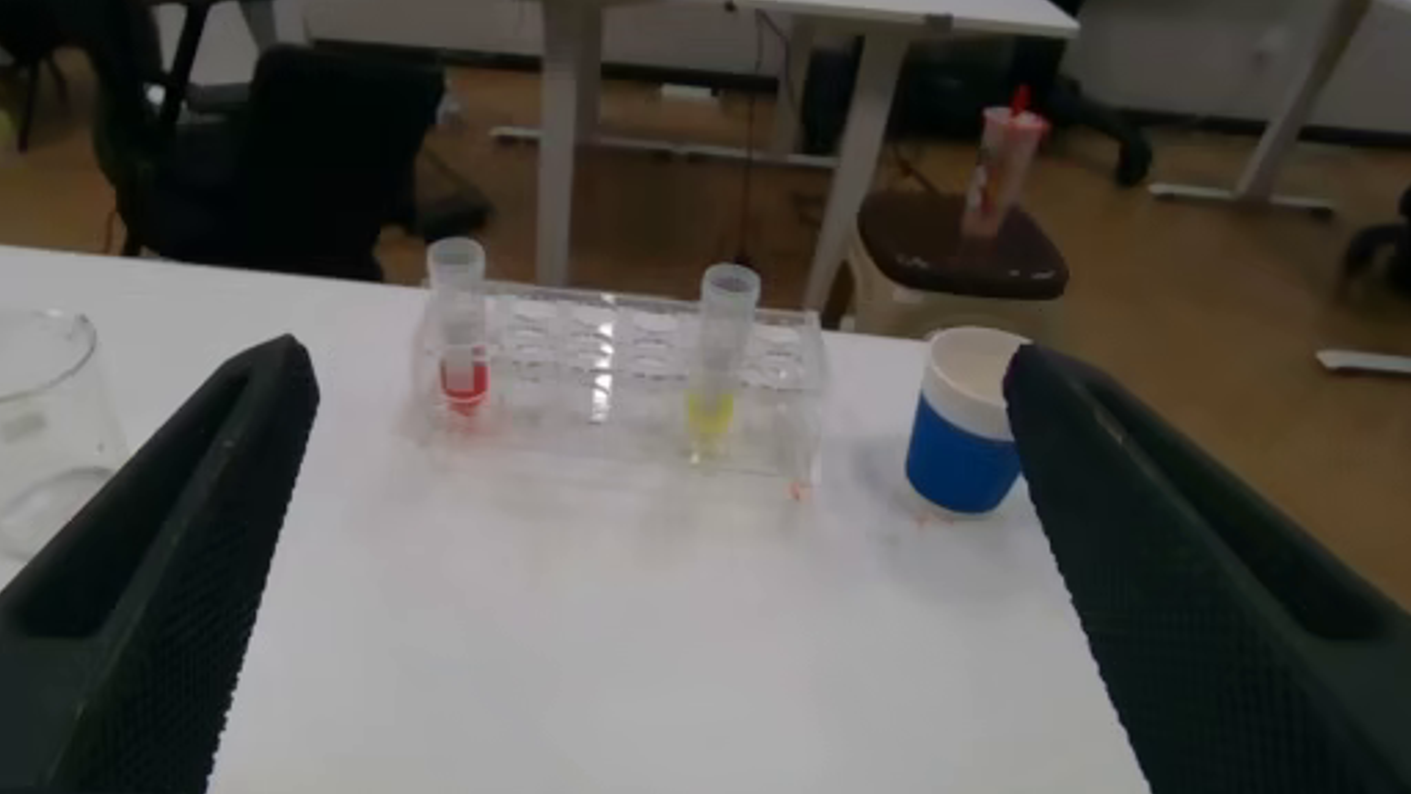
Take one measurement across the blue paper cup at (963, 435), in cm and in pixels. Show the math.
Physical size ≈ 10.4 cm
Opposite edges: (961, 511), (968, 329)
Apparent size = √((968 - 961)² + (511 - 329)²) = 182 px
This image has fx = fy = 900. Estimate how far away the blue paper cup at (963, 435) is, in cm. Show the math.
Distance = focal length × physical size / apparent size = 900 × 10.4 / 182 = 51.4 cm
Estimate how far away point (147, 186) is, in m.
1.172
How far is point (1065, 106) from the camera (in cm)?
285.8
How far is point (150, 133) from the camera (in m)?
1.168
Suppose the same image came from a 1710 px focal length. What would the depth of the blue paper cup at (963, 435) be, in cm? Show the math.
Distance = focal length × physical size / apparent size = 1710 × 10.4 / 182 = 97.7 cm
